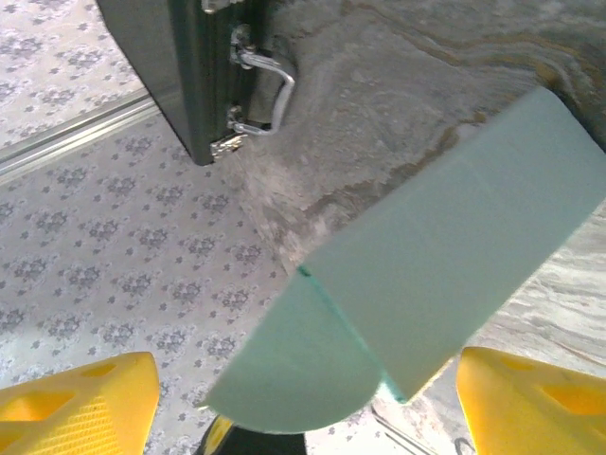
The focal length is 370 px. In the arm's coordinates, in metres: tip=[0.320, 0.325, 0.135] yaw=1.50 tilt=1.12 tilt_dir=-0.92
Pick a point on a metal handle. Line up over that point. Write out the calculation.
Metal handle: at (244, 54)
Where the gripper would land: (593, 165)
Gap right in the picture ≈ -0.183 m
Gap up in the picture ≈ -0.052 m, after correcting for the viewing angle (in raw pixels, the point is above the landing spot)
Picture right, in the arm's axes = (cos(yaw), sin(yaw)) = (cos(1.50), sin(1.50)) = (0.071, 0.997)
Picture up, in the arm's axes = (-sin(yaw), cos(yaw)) = (-0.997, 0.071)
Move = gap right × picture right + gap up × picture up = -0.183 × (0.071, 0.997) + (-0.052) × (-0.997, 0.071) = (0.039, -0.186) m
New position = tip + move = (0.320, 0.325) + (0.039, -0.186) = (0.359, 0.139) m
Distance to move = √(0.039² + (-0.186)²) = 0.190 m
Already lined up (within 0.02 m)? 0.190 ≥ 0.02, so no
